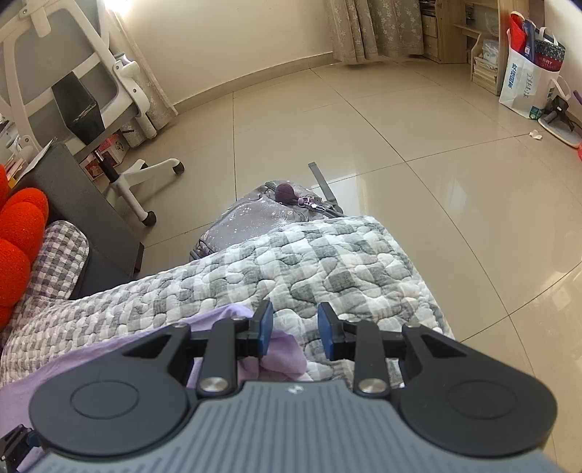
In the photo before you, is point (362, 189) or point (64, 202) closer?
point (64, 202)

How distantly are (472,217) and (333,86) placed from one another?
1.156 m

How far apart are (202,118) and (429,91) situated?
137.3 cm

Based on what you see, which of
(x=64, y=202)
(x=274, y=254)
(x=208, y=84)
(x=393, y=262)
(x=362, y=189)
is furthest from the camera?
(x=208, y=84)

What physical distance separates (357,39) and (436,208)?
138.0cm

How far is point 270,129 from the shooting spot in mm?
1212

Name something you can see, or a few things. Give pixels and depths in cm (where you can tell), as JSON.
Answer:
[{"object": "tiled floor", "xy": [418, 146], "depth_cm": 90.1}, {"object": "lilac cuff", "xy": [287, 355]}, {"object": "grey bag", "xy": [262, 215], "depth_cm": 59.1}, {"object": "quilt", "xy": [327, 262], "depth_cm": 20.7}, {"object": "white office chair", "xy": [73, 73]}]

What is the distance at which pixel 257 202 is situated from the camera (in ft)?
2.013

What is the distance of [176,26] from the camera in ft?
4.189

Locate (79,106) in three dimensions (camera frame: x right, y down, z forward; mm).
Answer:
(-690, -436, 586)

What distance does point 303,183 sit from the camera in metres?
0.907

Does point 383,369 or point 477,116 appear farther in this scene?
point 477,116

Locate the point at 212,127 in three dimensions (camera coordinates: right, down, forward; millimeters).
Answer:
(-462, -657, 1409)

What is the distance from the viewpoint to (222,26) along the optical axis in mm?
1362

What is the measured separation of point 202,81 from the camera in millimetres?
1638

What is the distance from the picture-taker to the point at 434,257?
0.623 metres

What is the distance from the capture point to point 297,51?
1591 mm

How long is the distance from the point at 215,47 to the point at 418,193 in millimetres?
1674
